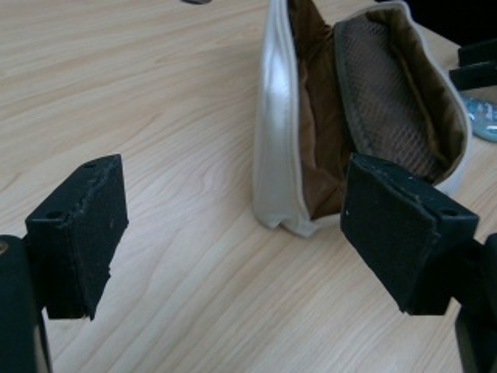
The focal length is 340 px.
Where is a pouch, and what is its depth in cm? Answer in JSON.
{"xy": [357, 94], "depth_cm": 23.1}
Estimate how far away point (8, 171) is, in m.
0.221
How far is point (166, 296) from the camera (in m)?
0.188
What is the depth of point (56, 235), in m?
0.070
